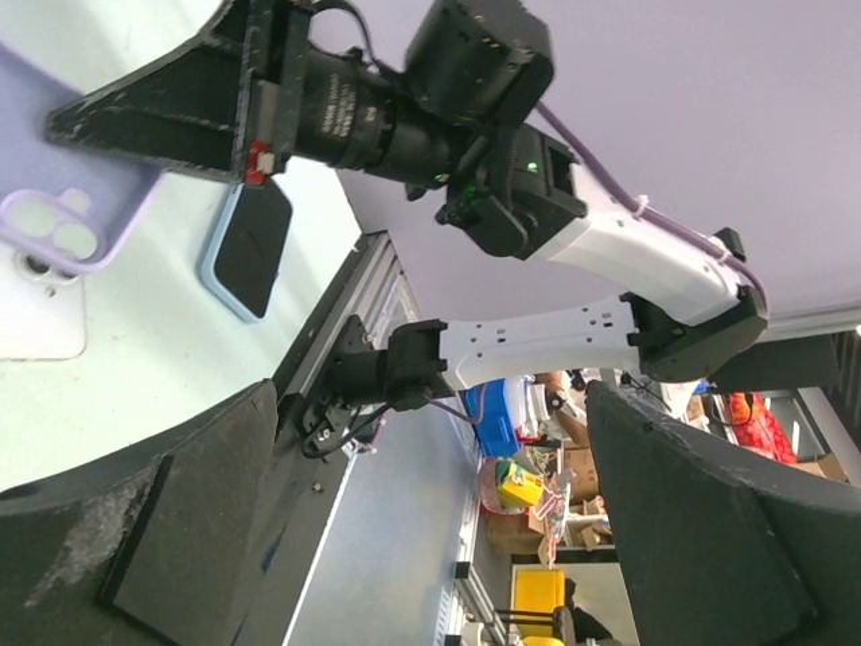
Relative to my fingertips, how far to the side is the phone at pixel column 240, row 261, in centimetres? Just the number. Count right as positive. -17.8
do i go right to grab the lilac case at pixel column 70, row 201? no
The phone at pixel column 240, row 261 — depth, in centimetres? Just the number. 48.5
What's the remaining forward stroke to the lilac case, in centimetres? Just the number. 11.4
